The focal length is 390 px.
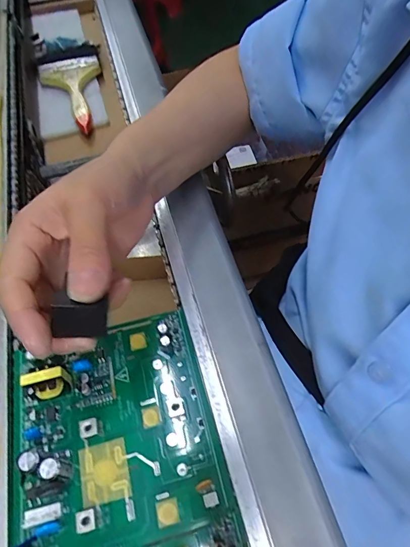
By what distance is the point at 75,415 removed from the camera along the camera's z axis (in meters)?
0.250

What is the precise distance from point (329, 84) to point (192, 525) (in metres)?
0.293

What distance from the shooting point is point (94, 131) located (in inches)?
21.76

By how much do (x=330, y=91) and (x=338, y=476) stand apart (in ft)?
0.912

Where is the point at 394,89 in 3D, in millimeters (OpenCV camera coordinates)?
(112, -109, 232)

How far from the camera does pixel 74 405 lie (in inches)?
9.95

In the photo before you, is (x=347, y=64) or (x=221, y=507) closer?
(x=221, y=507)

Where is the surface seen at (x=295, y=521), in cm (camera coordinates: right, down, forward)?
(4.8, 13.1, 20.6)

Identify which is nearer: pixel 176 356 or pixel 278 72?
pixel 176 356

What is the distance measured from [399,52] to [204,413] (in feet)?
0.792

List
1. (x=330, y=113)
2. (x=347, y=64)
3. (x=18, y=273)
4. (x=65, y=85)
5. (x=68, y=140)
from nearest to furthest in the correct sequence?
(x=18, y=273) → (x=347, y=64) → (x=330, y=113) → (x=68, y=140) → (x=65, y=85)

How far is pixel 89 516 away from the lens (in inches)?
8.38

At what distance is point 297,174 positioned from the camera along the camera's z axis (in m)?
0.565

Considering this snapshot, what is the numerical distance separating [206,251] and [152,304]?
5.52 inches

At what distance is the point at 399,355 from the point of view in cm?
20.1

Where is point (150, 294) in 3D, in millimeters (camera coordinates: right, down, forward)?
(-58, 22, 416)

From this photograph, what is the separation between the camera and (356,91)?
25.4 centimetres

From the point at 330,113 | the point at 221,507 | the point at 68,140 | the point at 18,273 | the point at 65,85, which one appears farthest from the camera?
the point at 65,85

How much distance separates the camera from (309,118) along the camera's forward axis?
298 millimetres

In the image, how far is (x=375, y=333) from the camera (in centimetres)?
20.9

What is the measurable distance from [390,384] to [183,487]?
12.9cm

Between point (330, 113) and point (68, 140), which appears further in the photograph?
point (68, 140)

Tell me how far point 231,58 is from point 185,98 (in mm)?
73
